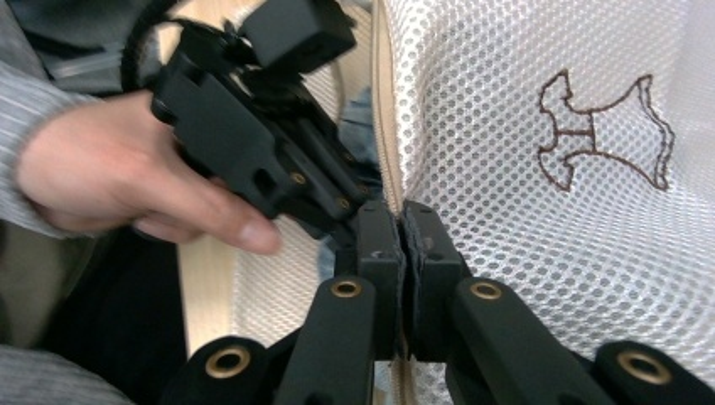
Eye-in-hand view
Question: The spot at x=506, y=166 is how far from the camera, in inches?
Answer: Depth: 7.0 inches.

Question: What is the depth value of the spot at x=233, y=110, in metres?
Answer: Roughly 0.143 metres from the viewpoint.

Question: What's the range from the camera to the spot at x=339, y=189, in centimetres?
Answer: The spot at x=339, y=189 sits about 17.5 centimetres away.

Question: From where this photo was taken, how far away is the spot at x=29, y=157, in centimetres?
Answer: That's 16.1 centimetres.

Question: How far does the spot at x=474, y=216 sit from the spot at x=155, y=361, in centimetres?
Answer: approx 30.7 centimetres

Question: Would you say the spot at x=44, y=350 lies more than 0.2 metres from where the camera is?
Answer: Yep

